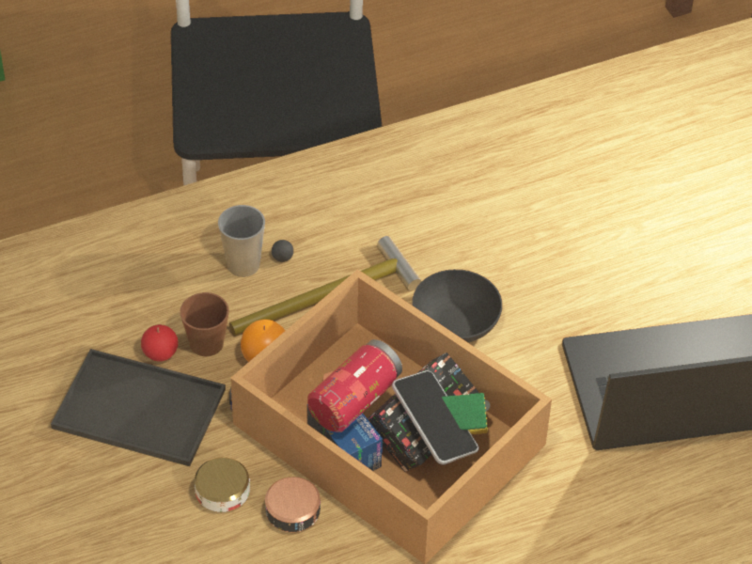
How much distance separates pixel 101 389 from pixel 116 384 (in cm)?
2.6

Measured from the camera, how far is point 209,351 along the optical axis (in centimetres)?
334.6

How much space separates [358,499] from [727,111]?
112.5 cm

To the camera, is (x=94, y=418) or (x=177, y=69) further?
(x=177, y=69)

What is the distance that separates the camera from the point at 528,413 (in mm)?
3146

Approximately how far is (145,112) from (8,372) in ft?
5.67

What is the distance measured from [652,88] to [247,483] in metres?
1.17

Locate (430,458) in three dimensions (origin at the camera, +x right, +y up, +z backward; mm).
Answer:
(85, -279, -3231)

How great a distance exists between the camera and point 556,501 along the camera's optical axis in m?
3.19

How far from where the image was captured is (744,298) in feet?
11.36

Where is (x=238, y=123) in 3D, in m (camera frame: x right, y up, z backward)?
(-0.289, 0.333, -4.298)

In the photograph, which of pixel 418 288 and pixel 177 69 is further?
pixel 177 69

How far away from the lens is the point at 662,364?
335.2 cm

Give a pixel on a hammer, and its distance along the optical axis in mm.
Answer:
(321, 292), 3423 mm

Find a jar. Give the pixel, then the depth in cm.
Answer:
[354, 385], 313.1 cm

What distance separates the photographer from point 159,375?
10.923ft

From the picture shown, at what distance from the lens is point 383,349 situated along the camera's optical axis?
3176 millimetres

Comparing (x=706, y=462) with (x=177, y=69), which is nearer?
(x=706, y=462)

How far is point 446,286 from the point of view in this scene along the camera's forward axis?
343.8 cm
